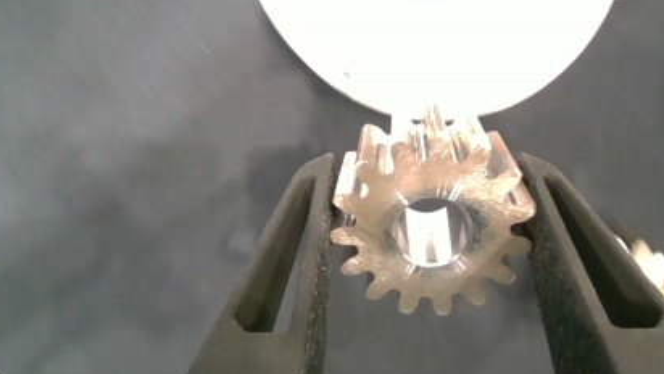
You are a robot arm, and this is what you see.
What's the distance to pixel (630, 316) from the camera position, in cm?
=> 7.9 cm.
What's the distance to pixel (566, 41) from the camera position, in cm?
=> 19.5 cm.
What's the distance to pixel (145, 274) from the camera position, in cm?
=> 24.6 cm.
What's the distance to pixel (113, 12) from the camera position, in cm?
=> 21.3 cm.
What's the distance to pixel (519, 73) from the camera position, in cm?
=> 20.0 cm.
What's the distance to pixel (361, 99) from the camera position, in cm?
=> 20.8 cm.
